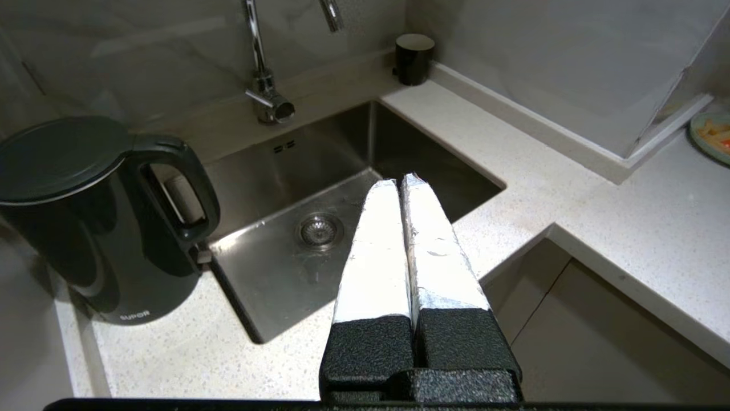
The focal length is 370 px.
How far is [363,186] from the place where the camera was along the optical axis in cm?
98.8

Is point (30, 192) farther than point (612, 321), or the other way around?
point (612, 321)

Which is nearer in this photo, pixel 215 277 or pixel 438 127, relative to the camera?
pixel 215 277

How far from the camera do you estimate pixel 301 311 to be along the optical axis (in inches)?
29.45

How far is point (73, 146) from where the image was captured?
1.187 feet

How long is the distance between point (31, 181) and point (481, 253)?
544 mm

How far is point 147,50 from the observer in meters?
0.635

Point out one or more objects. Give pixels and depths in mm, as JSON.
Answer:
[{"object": "kettle", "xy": [97, 223], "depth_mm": 366}]

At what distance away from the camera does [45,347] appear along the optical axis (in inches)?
15.03

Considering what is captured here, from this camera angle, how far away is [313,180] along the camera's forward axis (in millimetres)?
930

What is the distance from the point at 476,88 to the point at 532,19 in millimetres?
189

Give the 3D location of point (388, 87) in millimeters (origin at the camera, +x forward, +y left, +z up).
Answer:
(912, -58, 301)

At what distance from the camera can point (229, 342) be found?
0.471 m

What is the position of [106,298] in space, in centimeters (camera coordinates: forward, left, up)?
(43.7, 30.4, -10.4)

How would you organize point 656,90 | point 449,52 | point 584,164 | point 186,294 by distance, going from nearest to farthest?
1. point 186,294
2. point 656,90
3. point 584,164
4. point 449,52

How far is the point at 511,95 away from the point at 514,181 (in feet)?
0.737

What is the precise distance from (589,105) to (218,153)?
714mm

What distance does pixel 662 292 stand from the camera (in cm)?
53.7
